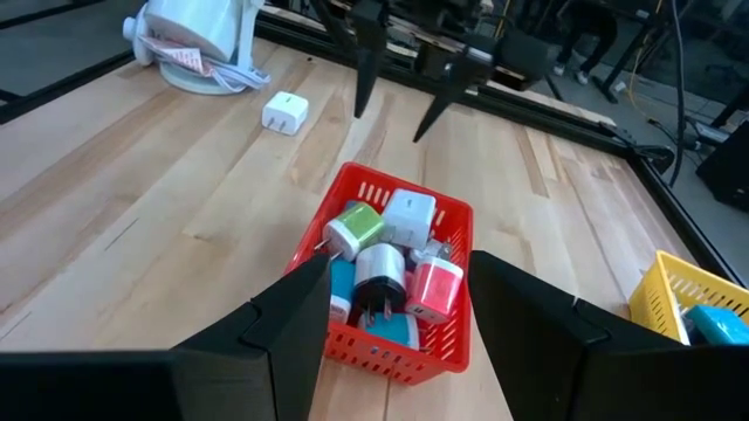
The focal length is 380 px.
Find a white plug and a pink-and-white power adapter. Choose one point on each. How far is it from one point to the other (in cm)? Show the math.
White plug: pixel (284, 110), depth ≈ 41.5 cm
Pink-and-white power adapter: pixel (438, 275), depth ≈ 24.6 cm
Difference across the image ≈ 20.3 cm
Depth difference = 41.5 - 24.6 = 16.9 cm
Total distance = sqrt(difference across the image^2 + depth difference^2) = sqrt(20.3^2 + 16.9^2) = 26.4 cm
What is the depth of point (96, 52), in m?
2.052
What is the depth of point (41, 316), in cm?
22.3
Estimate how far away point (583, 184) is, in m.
0.530
